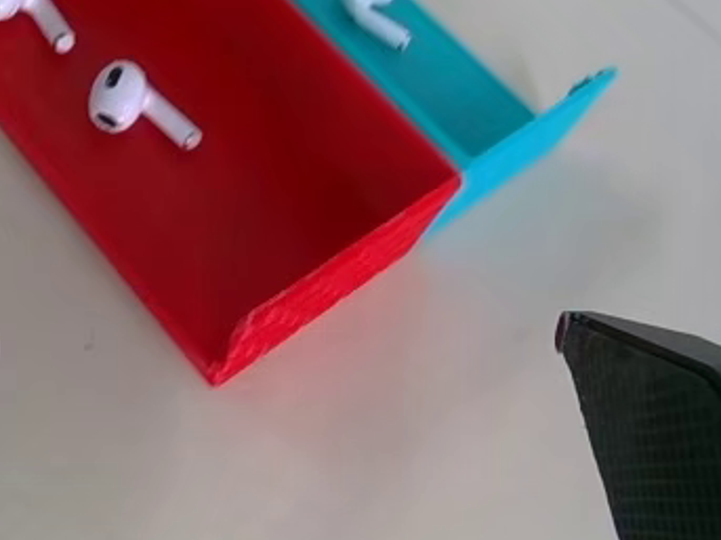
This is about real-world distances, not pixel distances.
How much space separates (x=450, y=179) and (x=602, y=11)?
172 millimetres

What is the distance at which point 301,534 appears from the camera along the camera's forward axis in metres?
0.22

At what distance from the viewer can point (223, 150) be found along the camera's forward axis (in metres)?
0.28

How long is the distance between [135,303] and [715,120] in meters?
0.25

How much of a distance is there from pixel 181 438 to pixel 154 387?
1.6cm

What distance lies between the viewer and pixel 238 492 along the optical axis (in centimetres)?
21.8

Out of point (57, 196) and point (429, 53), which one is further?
point (429, 53)

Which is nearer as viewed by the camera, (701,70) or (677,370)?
(677,370)

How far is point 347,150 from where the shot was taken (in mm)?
278

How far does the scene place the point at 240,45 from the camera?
0.969 ft

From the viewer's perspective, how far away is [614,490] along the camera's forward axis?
95mm

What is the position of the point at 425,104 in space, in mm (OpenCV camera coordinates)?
(23, -62, 317)

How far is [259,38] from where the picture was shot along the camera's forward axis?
11.30 inches

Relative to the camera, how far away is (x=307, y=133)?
0.29 meters

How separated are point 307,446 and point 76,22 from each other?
0.17 metres

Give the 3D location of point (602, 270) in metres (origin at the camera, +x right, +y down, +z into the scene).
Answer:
(0.082, 0.000, 0.301)

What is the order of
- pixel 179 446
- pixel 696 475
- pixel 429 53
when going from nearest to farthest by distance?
1. pixel 696 475
2. pixel 179 446
3. pixel 429 53

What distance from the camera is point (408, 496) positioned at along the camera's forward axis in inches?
9.08

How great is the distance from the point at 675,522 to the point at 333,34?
10.59 inches

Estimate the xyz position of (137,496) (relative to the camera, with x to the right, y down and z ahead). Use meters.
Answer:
(-0.058, 0.059, 0.208)

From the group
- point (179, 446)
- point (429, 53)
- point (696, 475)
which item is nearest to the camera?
point (696, 475)

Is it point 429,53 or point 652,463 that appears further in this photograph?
point 429,53

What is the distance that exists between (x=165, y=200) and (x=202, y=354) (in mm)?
55
